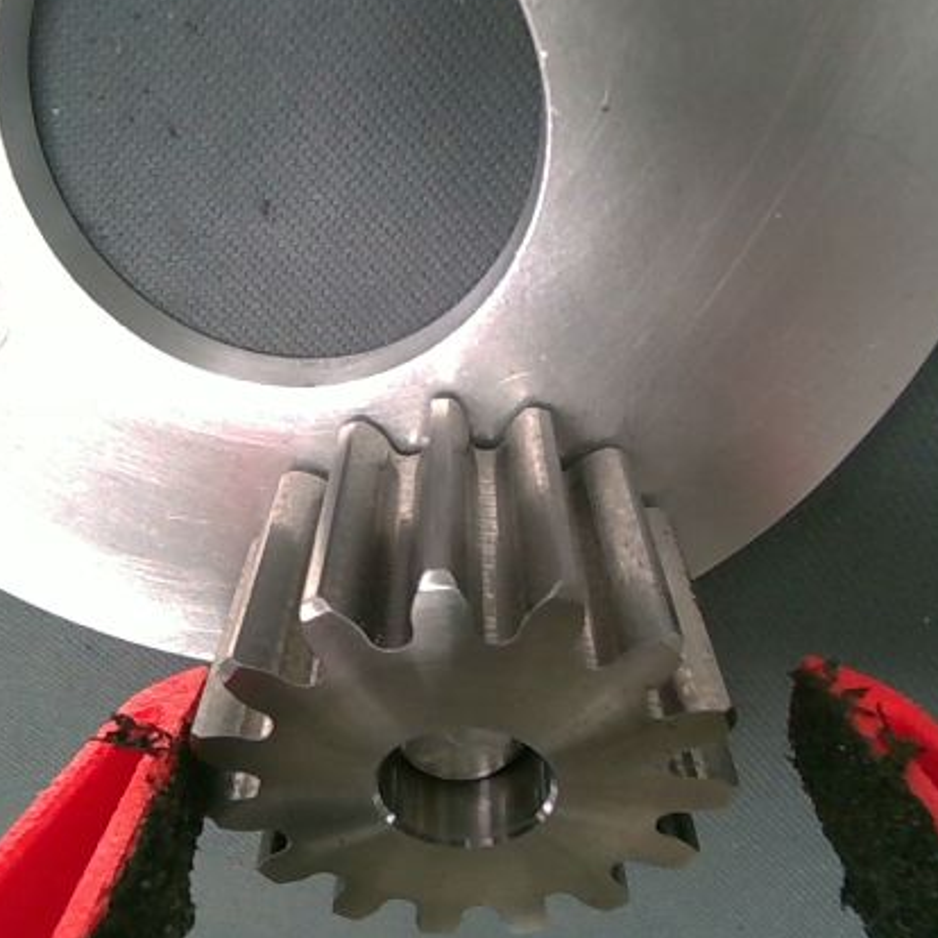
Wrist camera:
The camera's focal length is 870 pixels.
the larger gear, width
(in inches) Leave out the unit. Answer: 2
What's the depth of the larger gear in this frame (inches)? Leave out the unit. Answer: 3
